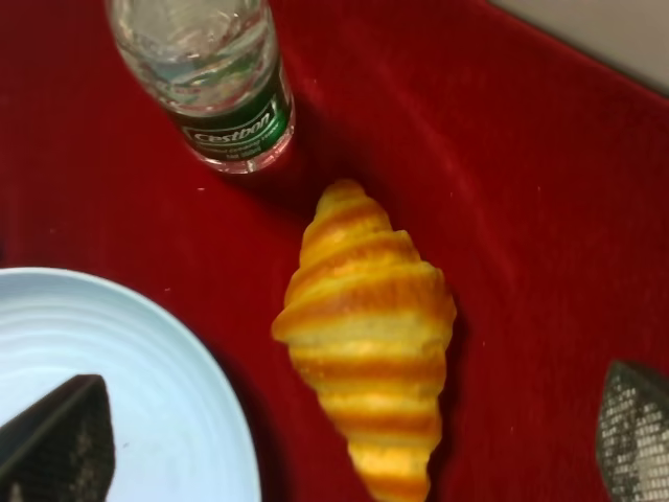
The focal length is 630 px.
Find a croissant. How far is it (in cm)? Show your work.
Position in the image: (367, 345)
Edges: (309, 385), (451, 298)
Span in the image = √((451 − 309)² + (385 − 298)²) = 167 px
Physical span ≈ 7.8 cm
Distance = focal length × physical span / span in the image = 630 × 7.8 / 167 = 29.4 cm
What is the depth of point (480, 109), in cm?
34.2
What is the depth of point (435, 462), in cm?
30.5
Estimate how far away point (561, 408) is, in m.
0.309
